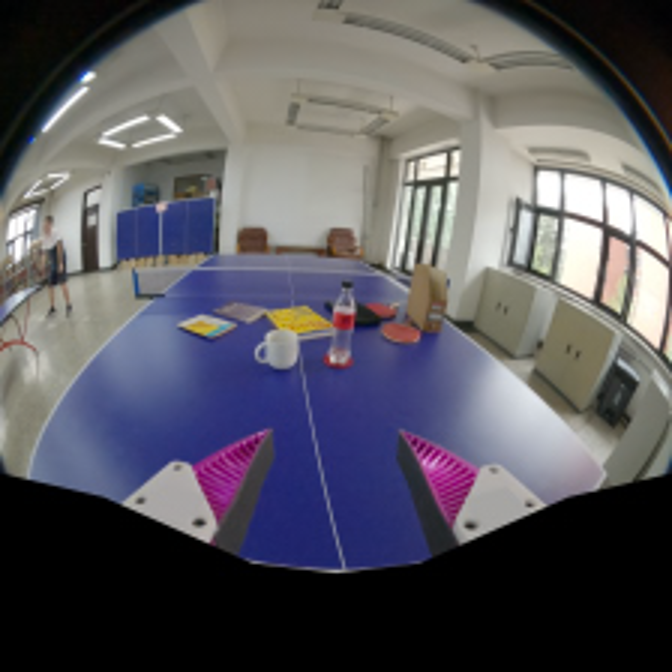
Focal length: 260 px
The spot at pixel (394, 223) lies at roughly 5.8 metres from the camera.
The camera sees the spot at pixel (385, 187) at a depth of 5.8 metres.
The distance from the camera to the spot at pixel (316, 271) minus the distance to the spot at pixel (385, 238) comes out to -4.2 metres.
